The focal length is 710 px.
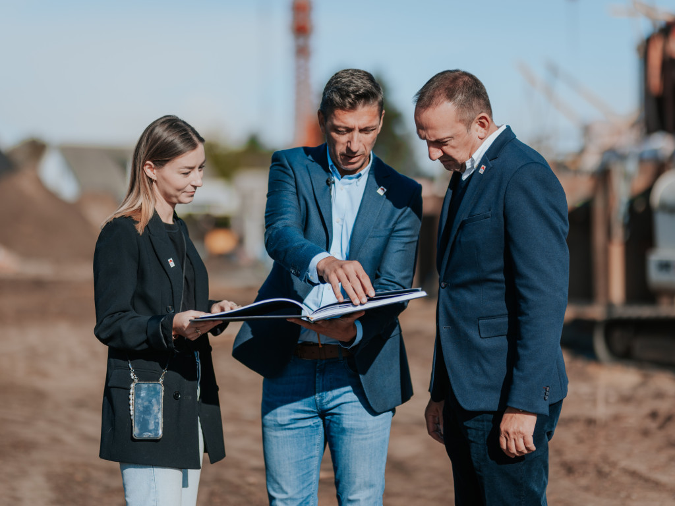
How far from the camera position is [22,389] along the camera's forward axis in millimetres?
9703

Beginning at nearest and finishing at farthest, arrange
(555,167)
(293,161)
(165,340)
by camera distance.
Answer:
(165,340) → (293,161) → (555,167)

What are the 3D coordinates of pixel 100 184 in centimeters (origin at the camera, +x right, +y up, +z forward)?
(-2220, 639, 6612)

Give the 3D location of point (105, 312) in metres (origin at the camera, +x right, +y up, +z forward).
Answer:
(-0.86, -0.22, 2.60)

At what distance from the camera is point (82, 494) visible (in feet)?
18.3

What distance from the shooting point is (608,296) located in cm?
1371

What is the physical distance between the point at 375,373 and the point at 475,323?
0.53 meters

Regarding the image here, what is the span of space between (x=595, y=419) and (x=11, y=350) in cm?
966

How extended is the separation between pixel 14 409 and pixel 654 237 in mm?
10671

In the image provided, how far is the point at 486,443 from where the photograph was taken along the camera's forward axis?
2.62m

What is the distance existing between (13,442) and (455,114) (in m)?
6.07

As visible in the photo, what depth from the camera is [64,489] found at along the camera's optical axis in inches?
224

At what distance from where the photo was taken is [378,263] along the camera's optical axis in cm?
296

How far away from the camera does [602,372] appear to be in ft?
36.0

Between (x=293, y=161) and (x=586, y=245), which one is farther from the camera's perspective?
(x=586, y=245)

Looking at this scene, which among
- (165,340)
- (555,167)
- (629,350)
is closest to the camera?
(165,340)

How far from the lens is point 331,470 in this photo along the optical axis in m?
6.19

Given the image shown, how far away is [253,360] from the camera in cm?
304

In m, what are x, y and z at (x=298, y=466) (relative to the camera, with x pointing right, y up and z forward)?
(-0.17, -0.90, 2.98)

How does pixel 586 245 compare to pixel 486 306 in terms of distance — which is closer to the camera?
pixel 486 306

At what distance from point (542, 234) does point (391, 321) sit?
792 mm

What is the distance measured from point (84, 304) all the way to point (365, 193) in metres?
17.7
